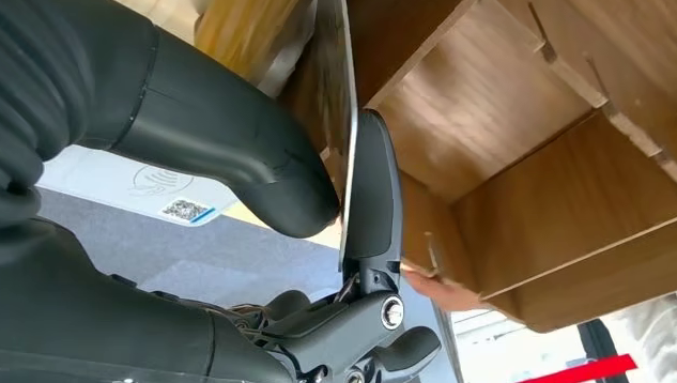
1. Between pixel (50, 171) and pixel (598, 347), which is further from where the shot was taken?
Farther: pixel (598, 347)
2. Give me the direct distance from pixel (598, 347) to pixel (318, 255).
roughly 1.86 m
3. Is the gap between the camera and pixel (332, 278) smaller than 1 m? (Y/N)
N
